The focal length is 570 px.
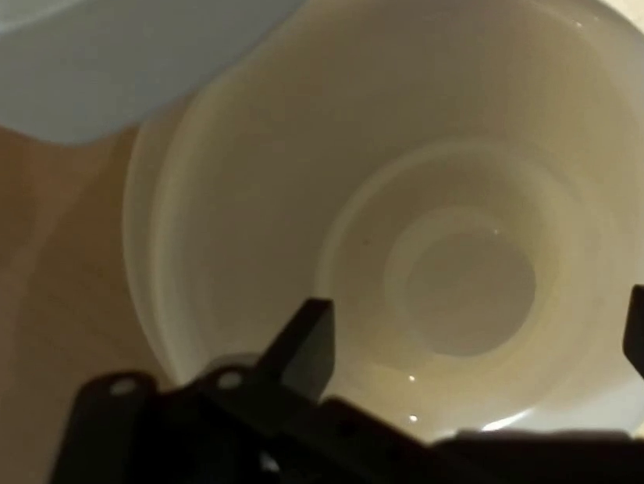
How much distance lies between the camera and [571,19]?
17.5 cm

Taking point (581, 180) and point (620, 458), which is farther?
point (581, 180)

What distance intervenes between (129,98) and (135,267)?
4.09 inches

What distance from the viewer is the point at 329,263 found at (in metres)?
0.206

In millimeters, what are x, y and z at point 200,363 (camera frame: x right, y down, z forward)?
(-41, 42, 200)

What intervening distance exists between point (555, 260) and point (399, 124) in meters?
0.076

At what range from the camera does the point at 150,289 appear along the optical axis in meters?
0.201

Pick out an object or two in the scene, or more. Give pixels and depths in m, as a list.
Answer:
- lid (468,294): 0.209 m

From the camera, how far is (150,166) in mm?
191

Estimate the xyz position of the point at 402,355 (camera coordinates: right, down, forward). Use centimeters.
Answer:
(3.0, 4.3, 21.3)

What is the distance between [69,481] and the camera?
88 mm

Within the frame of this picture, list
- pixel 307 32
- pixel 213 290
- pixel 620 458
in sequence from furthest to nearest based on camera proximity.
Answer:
pixel 213 290, pixel 307 32, pixel 620 458

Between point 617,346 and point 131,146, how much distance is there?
182mm

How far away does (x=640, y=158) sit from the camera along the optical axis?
0.190 m

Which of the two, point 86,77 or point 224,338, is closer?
point 86,77

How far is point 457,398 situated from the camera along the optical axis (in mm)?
211

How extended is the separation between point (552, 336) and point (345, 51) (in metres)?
0.126

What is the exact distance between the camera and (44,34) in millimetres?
100
